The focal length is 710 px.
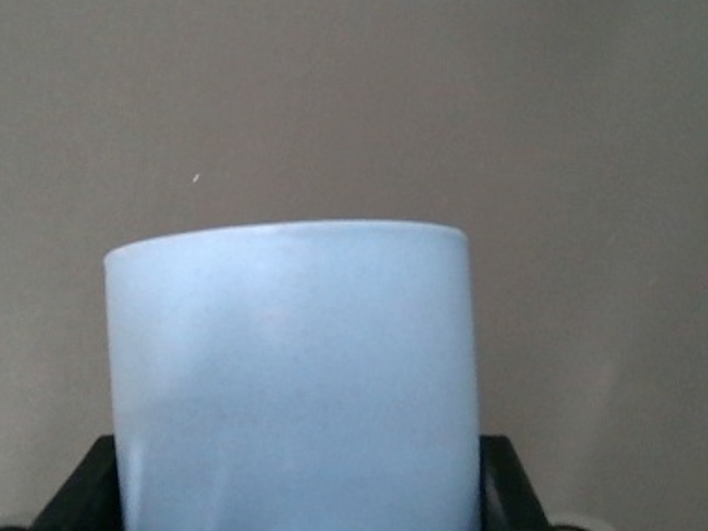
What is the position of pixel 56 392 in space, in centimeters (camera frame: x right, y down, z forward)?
(-21.5, 9.1, 51.3)

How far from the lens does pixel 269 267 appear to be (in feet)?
0.379

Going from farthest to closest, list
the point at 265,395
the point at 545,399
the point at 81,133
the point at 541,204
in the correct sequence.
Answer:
1. the point at 545,399
2. the point at 541,204
3. the point at 81,133
4. the point at 265,395

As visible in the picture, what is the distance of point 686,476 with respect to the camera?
59.1 centimetres

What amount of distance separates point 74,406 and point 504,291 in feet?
1.071

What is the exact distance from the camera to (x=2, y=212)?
1.571ft

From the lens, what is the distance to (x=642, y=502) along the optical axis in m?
0.591

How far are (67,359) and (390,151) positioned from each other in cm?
27.4

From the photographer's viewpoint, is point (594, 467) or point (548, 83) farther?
point (594, 467)

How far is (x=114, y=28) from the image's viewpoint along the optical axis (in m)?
0.459

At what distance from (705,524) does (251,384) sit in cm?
60.8

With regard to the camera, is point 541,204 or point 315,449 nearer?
point 315,449

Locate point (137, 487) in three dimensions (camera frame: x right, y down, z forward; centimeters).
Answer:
(-3.8, 3.9, 12.7)

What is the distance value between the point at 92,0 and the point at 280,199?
0.594ft

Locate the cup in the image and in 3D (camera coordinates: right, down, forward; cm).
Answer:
(289, 421), at (-1.0, 2.5, 11.6)

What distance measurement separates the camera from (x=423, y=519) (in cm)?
12.5

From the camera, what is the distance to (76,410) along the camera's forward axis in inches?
20.38

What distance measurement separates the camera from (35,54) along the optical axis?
45.7cm
